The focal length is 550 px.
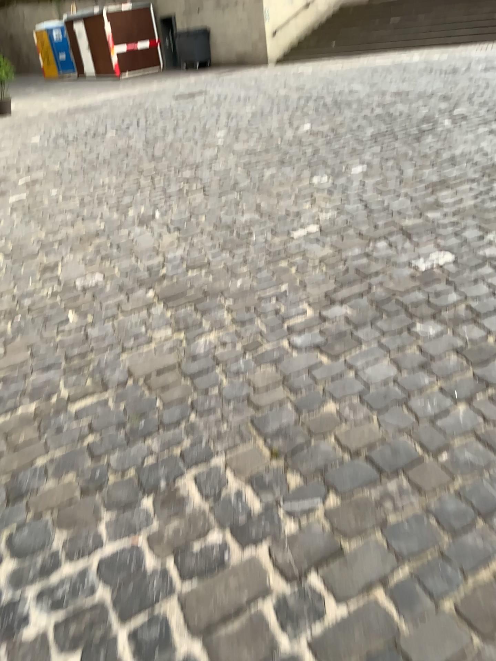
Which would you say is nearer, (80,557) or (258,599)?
(258,599)

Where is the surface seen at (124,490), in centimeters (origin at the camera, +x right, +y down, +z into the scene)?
(-42, 55, 188)

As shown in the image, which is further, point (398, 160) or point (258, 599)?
point (398, 160)

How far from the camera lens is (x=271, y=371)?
7.62ft

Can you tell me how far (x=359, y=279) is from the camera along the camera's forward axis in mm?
2916

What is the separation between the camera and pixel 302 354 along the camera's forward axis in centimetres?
240

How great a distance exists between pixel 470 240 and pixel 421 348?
1159mm

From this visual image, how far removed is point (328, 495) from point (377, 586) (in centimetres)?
33

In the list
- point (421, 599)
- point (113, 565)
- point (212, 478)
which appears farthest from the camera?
point (212, 478)

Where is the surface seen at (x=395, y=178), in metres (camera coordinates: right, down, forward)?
(1.15, -1.18, 4.34)

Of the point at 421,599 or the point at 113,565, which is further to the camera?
the point at 113,565

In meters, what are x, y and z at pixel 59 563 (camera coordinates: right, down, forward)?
(-0.58, 0.71, 1.68)

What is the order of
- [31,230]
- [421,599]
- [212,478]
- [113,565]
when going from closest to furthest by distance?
[421,599]
[113,565]
[212,478]
[31,230]

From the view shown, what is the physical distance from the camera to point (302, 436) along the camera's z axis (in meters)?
1.96

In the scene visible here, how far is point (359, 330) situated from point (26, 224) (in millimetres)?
3361

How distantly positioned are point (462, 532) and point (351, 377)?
0.79 m

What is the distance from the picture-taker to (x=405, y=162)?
184 inches

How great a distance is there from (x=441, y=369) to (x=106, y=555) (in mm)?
1386

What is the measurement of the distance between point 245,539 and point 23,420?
116 cm

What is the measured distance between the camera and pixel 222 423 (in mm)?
2090

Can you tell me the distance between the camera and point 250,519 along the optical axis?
1.69 metres

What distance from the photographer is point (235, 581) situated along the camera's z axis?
1.52m

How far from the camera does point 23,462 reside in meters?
2.08
